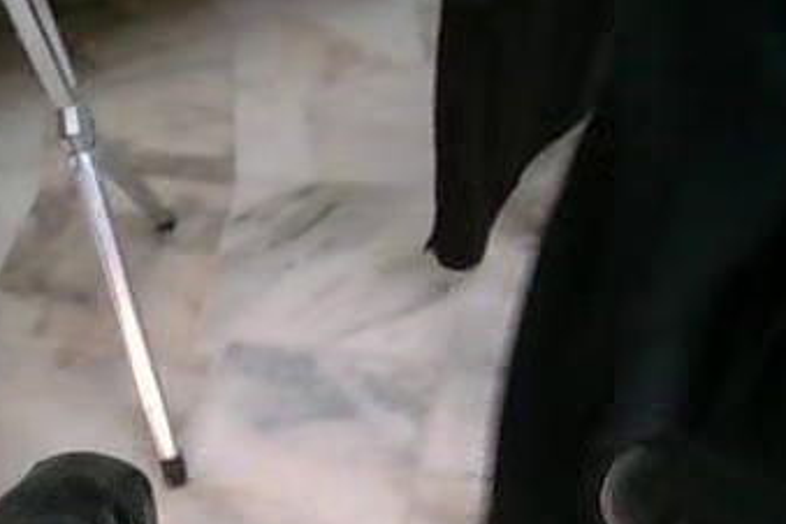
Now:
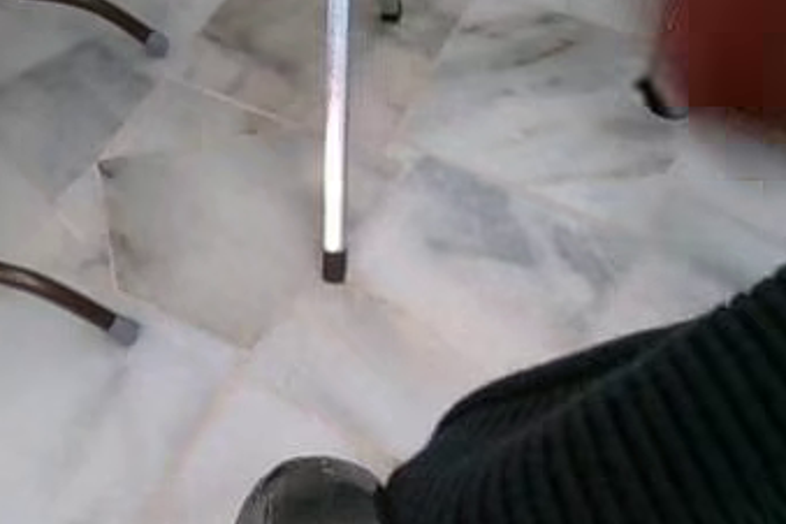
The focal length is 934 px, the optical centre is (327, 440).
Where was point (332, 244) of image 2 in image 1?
[166, 451]
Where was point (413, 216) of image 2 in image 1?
[235, 403]
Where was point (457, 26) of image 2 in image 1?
[229, 219]
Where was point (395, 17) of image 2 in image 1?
[170, 225]
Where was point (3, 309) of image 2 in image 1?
out of view
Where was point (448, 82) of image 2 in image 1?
[234, 270]
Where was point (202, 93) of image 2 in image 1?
[11, 342]
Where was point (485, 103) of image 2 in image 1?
[272, 280]
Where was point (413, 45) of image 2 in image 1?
[194, 246]
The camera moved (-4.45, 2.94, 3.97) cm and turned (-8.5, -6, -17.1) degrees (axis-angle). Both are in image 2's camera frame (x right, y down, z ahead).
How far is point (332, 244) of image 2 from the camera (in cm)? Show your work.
Same point in image 1: (166, 451)
Lens distortion: small
Without the rotation = (166, 451) rotated by (8.5, 6, 17.1) degrees = (287, 281)
Shift in x = 287 − 332 = -45 px
Pixels from centre = 287 − 327 = -40 px
Depth = (focal length × move right − pixels from centre × move ahead) ÷ shift = (934 × (-4.45) − (-40) × 3.97) ÷ (-45) = (-4156.3 − (-158.8)) ÷ (-45) = -3997.5 ÷ (-45) = 88.8 cm
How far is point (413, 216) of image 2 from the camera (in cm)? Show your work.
Same point in image 1: (235, 403)
Lens distortion: small
Without the rotation = (235, 403) rotated by (8.5, 6, 17.1) degrees = (367, 253)
Shift in x = 367 − 413 = -46 px
Pixels from centre = 367 − 327 = 40 px
Depth = (focal length × move right − pixels from centre × move ahead) ÷ shift = (934 × (-4.45) − 40 × 3.97) ÷ (-46) = (-4156.3 − 158.8) ÷ (-46) = -4315.1 ÷ (-46) = 93.8 cm
